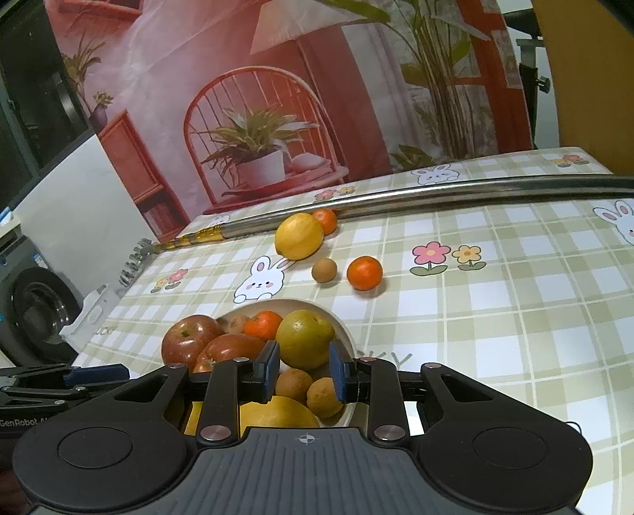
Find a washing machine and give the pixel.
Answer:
(36, 305)

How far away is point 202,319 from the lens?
26.0 cm

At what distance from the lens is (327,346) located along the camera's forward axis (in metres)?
0.22

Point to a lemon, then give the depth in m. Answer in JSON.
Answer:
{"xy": [299, 236], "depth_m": 0.355}

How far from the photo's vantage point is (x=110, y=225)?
126.2 cm

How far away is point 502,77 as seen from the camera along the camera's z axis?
0.45 m

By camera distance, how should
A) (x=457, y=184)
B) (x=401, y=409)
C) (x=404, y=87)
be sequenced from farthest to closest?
1. (x=404, y=87)
2. (x=457, y=184)
3. (x=401, y=409)

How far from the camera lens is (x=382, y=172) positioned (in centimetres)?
70.9

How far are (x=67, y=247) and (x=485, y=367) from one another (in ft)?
5.75

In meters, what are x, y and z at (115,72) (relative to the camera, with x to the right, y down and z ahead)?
(-0.586, -0.637, 0.612)

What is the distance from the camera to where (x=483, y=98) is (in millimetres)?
499

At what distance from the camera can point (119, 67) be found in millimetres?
600

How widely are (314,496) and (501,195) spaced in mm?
386

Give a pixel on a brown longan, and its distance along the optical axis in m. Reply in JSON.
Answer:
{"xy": [324, 270], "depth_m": 0.319}

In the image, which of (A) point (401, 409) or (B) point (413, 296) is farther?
(B) point (413, 296)

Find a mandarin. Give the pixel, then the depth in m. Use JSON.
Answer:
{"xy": [365, 272], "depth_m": 0.280}

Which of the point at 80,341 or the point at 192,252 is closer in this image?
the point at 192,252

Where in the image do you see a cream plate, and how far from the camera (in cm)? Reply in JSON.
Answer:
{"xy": [340, 329], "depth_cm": 22.8}

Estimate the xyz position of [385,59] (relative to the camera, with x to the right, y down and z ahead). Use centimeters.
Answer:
(18.2, -49.0, 51.5)

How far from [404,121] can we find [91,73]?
3.270 ft

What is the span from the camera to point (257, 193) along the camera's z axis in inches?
32.60

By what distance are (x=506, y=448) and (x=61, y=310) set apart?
1.73 m

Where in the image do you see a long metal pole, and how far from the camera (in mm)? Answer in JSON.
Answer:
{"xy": [456, 194], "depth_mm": 331}
